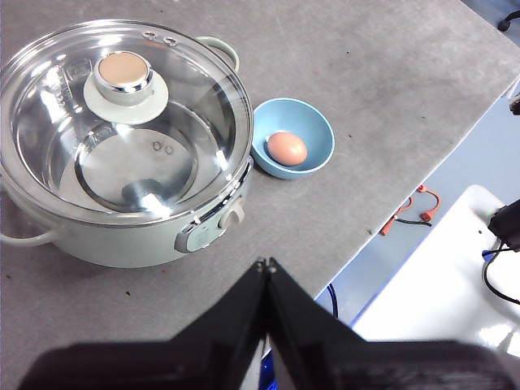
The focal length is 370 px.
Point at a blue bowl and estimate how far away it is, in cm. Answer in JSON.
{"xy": [282, 114], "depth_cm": 51.9}
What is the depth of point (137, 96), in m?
0.305
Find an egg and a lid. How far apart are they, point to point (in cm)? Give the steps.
Egg: pixel (286, 146), depth ~ 49.3 cm
Lid: pixel (127, 119), depth ~ 31.0 cm
Difference across the image ~ 14.4 cm
Depth difference = 49.3 - 31.0 = 18.3 cm
Straight-line distance = sqrt(difference across the image**2 + depth difference**2) = sqrt(14.4**2 + 18.3**2) = 23.3 cm
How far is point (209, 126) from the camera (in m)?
0.447
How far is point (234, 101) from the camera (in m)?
0.395
